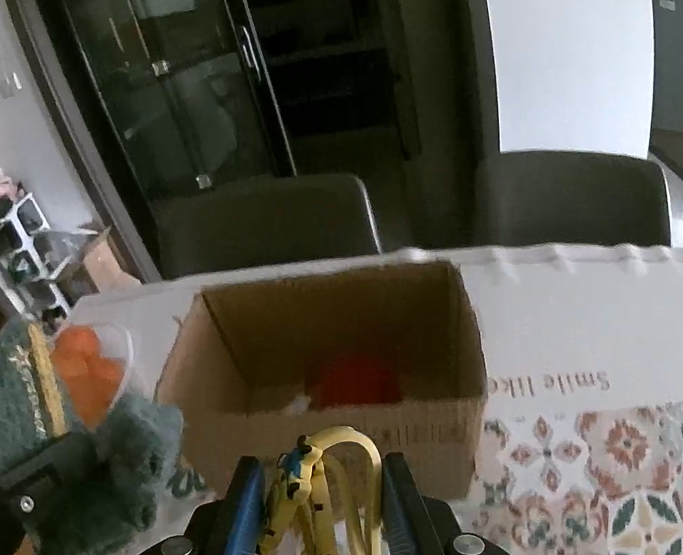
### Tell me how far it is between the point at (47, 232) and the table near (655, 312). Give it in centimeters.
200.2 cm

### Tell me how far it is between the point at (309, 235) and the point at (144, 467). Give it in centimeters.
54.4 cm

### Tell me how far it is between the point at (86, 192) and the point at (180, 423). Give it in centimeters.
176.1 cm

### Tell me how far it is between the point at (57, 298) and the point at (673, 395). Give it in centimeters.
210.1 cm

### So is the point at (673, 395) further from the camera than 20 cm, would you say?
yes

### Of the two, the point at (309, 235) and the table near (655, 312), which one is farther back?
the point at (309, 235)

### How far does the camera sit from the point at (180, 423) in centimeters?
13.8 cm

